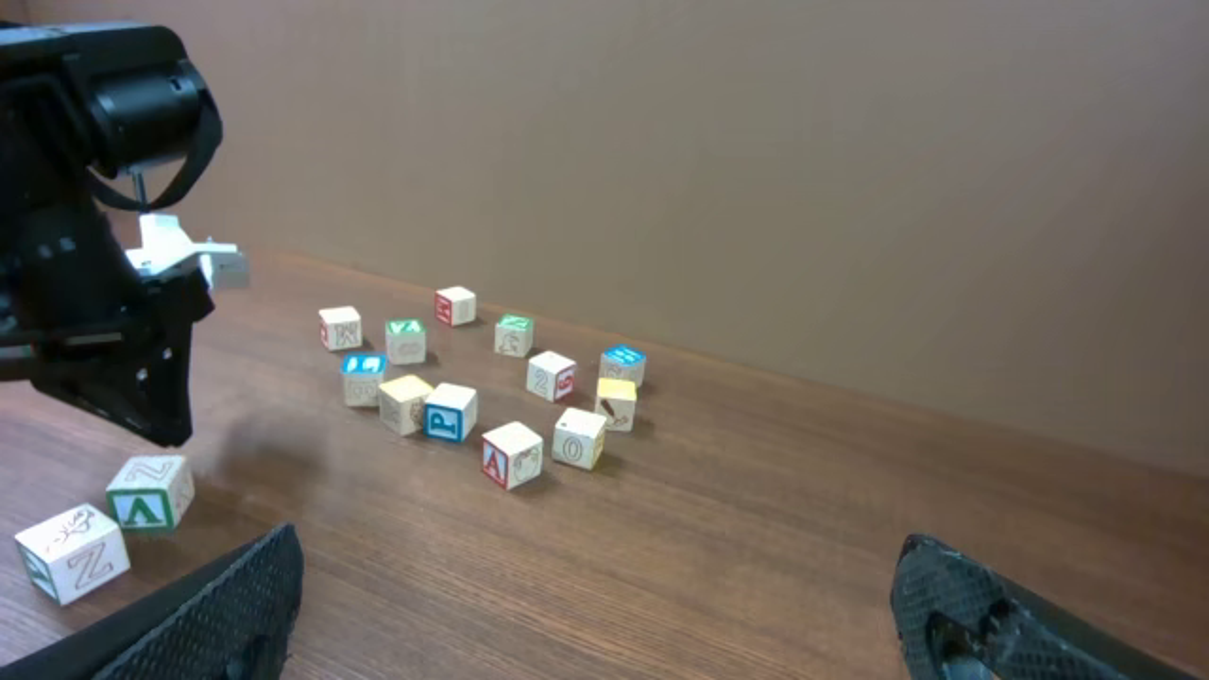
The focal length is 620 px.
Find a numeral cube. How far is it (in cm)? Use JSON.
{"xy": [72, 548], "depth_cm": 28.4}
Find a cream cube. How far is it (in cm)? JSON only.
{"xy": [148, 492], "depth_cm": 32.5}
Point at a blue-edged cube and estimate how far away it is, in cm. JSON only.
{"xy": [450, 405], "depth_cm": 43.4}
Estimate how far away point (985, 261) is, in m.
0.524
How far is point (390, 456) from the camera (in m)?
0.422
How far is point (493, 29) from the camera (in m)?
0.596
